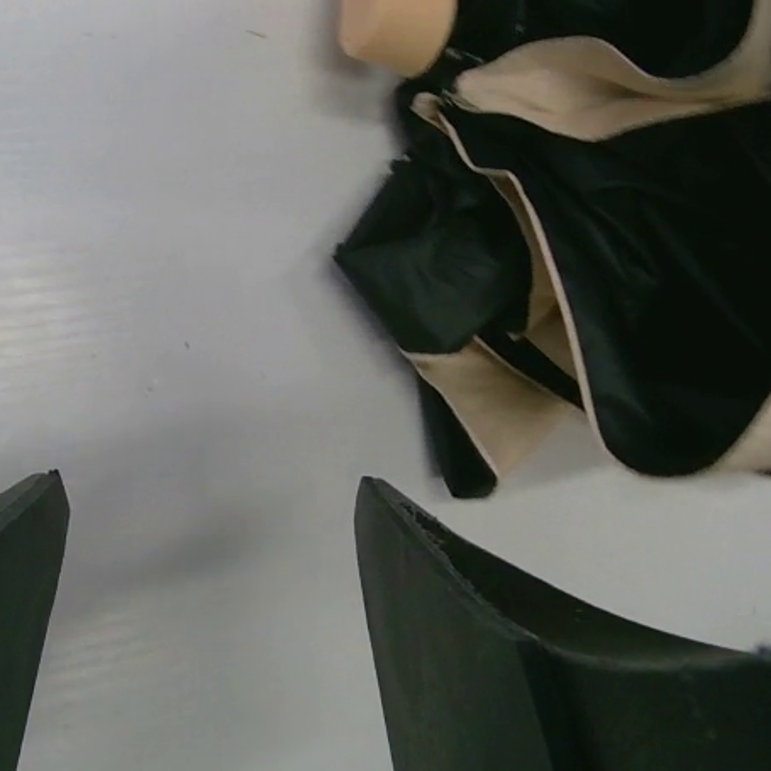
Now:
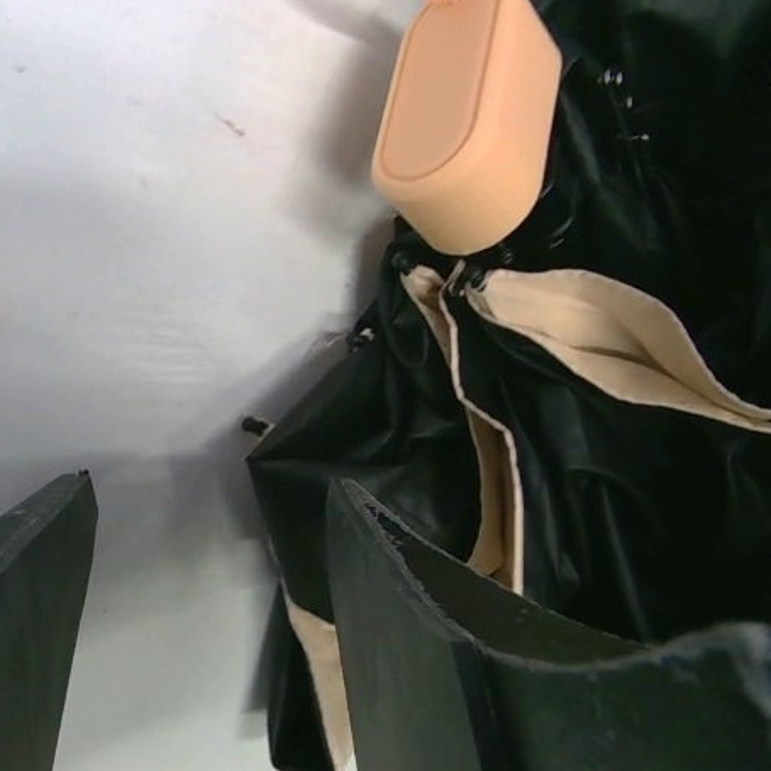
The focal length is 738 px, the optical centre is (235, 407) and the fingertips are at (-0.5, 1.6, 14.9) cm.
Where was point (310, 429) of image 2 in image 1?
[379, 224]
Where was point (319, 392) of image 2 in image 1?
[376, 203]
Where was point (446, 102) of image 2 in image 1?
out of view
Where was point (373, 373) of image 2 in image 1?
[415, 179]
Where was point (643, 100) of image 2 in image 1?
out of view
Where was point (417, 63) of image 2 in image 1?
out of view
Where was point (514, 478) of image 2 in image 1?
[530, 211]
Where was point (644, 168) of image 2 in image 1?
out of view
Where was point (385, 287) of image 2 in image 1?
[402, 111]
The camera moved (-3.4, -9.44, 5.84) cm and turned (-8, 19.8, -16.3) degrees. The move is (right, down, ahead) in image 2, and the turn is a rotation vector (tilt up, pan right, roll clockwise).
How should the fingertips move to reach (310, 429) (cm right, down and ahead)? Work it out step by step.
Same point in image 1: (379, 224)
Lens distortion: small
Without the rotation = (379, 224) rotated by (8, -19.8, 16.3) degrees = (187, 128)
Parallax in y = 128 - 429 = -301 px
Pixels from centre = 128 - 407 = -279 px
Depth = (focal length * move down - pixels from centre * move ahead) / parallax = (738 * (-9.44) - (-279) * 5.84) / (-301) = (-6966.72 - (-1629.36)) / (-301) = -5337.36 / (-301) = 17.7 cm
Right of the camera = (x - centre x) * depth / focal length = (310 - 235) * 17.7 / 738 = 1.8 cm
Down from the camera = (y - centre y) * depth / focal length = (429 - 407) * 17.7 / 738 = 0.5 cm
From the fingertips = (right, down, depth) - fingertips = (1.8, 0.5, 17.7) - (-0.5, 1.6, 14.9) = (2.3, -1.1, 2.8) cm
Between the fingers? no
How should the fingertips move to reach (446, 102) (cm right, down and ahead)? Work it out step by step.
Same point in image 1: out of view, so can't triangulate
Depth by eye ≈ 14.2 cm
Right of the camera = (x - centre x) * depth / focal length = (446 - 235) * 14.2 / 738 = 4.1 cm
Down from the camera = (y - centre y) * depth / focal length = (102 - 407) * 14.2 / 738 = -5.9 cm
From the fingertips = (right, down, depth) - fingertips = (4.1, -5.9, 14.2) - (-0.5, 1.6, 14.9) = (4.6, -7.5, -0.7) cm
Between the fingers? no
